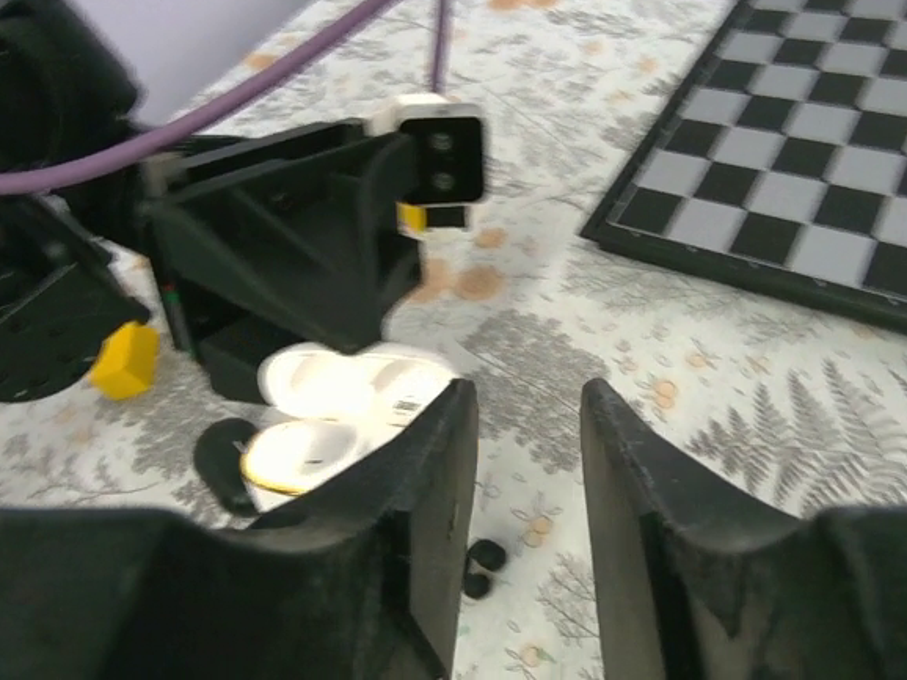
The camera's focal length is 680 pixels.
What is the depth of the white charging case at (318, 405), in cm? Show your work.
Physical size ~ 4.9 cm
Edge pixels: (242, 455), (409, 347)
Size in the image = sqrt((409 - 242)**2 + (455 - 347)**2) = 199 px
Distance = focal length * physical size / size in the image = 680 * 4.9 / 199 = 16.7 cm
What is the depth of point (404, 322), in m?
0.428
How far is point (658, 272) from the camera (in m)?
0.409
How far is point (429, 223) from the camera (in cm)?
32.4
